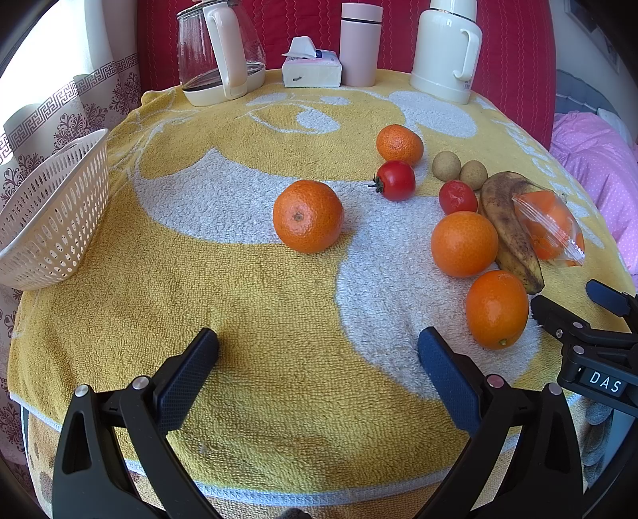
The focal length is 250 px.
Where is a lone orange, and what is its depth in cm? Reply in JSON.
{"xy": [308, 215], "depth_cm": 12.0}
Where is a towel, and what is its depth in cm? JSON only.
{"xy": [239, 288], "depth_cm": 12.8}
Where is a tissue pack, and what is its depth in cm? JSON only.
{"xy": [311, 66], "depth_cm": 29.1}
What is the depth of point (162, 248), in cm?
14.4
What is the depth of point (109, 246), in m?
0.14
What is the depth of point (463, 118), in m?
0.27
